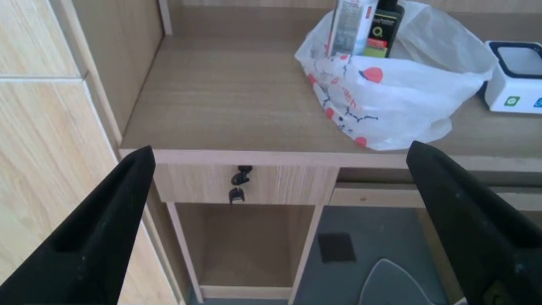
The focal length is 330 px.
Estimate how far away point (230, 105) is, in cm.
52.0
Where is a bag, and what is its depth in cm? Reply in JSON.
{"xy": [391, 98], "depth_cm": 41.3}
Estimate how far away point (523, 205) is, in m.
0.57
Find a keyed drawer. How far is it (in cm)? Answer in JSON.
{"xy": [191, 183], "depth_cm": 53.3}
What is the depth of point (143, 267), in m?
0.75
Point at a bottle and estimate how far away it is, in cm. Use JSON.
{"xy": [346, 15], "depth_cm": 45.1}
